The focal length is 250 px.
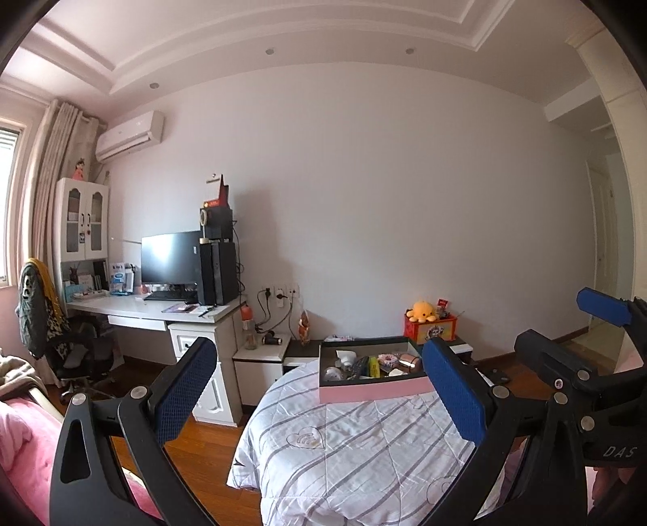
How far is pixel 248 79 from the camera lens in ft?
5.142

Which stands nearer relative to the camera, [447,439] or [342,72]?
[447,439]

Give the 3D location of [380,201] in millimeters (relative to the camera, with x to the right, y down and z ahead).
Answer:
(420, -432, 1588)

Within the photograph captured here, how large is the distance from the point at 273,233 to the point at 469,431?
162.1cm

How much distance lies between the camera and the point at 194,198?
1.637 m

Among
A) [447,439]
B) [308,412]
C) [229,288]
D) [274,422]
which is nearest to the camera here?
[447,439]

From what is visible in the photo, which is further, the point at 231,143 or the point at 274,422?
the point at 231,143

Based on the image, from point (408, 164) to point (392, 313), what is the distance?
40.98 inches

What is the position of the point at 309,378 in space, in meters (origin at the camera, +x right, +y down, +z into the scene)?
(-0.021, 0.286, 0.594)

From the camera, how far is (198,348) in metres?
0.095

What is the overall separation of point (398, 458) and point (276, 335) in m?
1.389

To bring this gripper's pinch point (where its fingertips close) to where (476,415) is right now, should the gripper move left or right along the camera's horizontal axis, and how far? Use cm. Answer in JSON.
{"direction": "right", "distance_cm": 5.3}

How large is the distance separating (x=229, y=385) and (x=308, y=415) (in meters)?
0.977

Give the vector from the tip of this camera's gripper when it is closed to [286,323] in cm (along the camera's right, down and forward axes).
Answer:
(-20.4, 35.3, 151.1)

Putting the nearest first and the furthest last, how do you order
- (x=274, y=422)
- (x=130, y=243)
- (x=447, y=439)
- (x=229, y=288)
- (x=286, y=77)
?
(x=447, y=439), (x=274, y=422), (x=229, y=288), (x=286, y=77), (x=130, y=243)

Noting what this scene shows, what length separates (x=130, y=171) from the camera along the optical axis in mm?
1651

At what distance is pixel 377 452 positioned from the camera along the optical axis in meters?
0.318

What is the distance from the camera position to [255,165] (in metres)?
1.606

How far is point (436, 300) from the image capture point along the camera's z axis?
160.7 centimetres

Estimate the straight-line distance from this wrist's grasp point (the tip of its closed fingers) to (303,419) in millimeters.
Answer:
397

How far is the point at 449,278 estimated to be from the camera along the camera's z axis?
1.596m

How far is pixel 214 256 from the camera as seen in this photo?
4.303ft

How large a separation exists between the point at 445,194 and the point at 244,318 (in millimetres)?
1579

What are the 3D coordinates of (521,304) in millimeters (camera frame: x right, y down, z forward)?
(1746, 326, 1578)

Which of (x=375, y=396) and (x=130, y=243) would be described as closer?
(x=375, y=396)

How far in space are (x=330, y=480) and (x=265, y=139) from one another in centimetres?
184.7

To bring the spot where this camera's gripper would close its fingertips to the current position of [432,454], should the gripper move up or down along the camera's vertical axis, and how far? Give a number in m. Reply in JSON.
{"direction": "down", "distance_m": 0.271}
